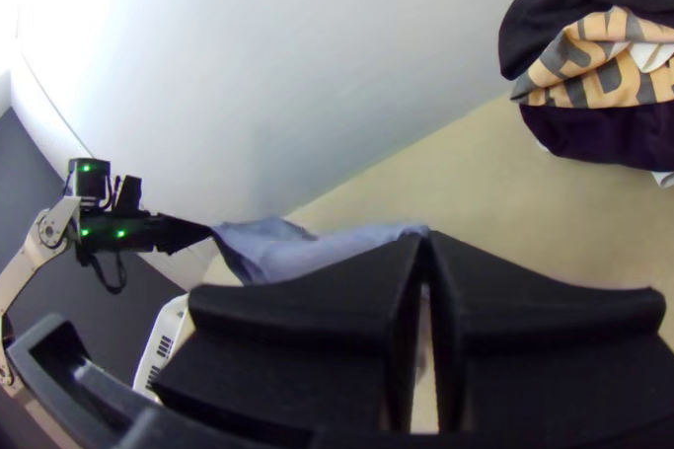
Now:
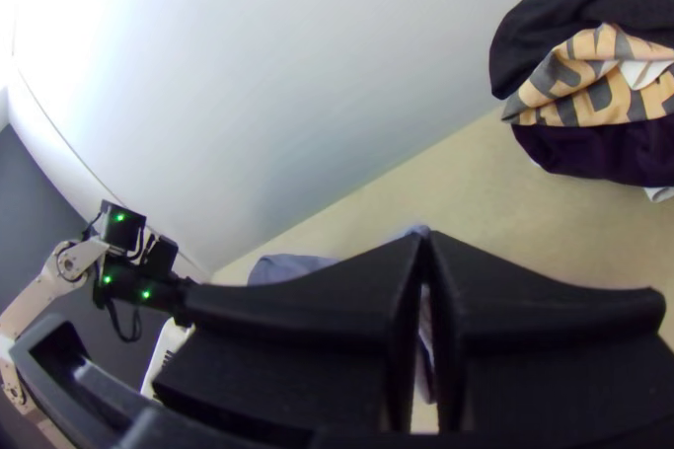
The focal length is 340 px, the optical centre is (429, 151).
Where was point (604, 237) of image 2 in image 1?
[611, 221]
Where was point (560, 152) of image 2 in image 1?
[568, 135]
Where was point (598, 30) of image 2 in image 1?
[609, 12]
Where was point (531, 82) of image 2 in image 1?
[541, 61]
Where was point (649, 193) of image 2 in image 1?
[657, 179]
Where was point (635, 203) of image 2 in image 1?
[642, 188]
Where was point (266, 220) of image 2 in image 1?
[268, 205]
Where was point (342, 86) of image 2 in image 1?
[348, 69]
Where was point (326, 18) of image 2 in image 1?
[333, 1]
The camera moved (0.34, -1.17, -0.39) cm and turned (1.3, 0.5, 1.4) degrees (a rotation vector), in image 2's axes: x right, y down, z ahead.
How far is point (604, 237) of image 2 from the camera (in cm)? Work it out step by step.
Same point in image 1: (611, 221)
Lens distortion: too large to triangulate
Estimated depth ≈ 24.4 cm
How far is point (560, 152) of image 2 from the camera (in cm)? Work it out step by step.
Same point in image 1: (568, 135)
Lens distortion: too large to triangulate
Estimated depth ≈ 28.8 cm
